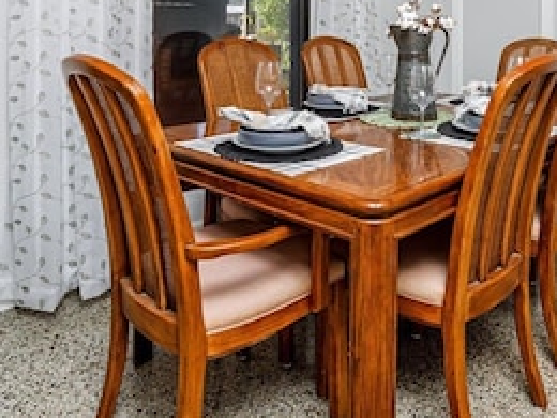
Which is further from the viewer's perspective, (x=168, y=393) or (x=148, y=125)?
(x=168, y=393)

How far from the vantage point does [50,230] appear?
264 centimetres

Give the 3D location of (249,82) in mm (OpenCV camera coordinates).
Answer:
(-110, -534, 2580)

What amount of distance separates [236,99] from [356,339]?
4.71ft

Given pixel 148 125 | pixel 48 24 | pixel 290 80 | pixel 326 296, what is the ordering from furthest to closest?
1. pixel 290 80
2. pixel 48 24
3. pixel 326 296
4. pixel 148 125

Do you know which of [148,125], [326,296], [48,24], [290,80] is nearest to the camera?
[148,125]

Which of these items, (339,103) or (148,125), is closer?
(148,125)

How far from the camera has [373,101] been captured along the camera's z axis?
108 inches

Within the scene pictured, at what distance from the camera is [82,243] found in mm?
2710

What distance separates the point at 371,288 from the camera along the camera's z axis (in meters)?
1.28

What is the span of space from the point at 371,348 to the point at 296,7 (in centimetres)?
277

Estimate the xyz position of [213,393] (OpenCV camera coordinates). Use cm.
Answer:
(-17, 54, 205)

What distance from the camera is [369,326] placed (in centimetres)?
130

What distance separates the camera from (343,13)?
142 inches

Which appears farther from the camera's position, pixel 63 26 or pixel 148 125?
pixel 63 26

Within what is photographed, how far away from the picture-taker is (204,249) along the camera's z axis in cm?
134

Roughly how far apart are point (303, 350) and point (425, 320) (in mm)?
835

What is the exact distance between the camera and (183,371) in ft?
4.70

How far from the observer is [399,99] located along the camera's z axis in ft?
7.16

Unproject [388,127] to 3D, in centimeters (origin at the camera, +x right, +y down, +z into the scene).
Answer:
(39, -28, 208)

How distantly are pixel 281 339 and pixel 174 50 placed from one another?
1.72 meters

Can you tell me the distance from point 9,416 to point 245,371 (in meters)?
0.66

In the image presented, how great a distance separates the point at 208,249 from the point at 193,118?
2.14 meters
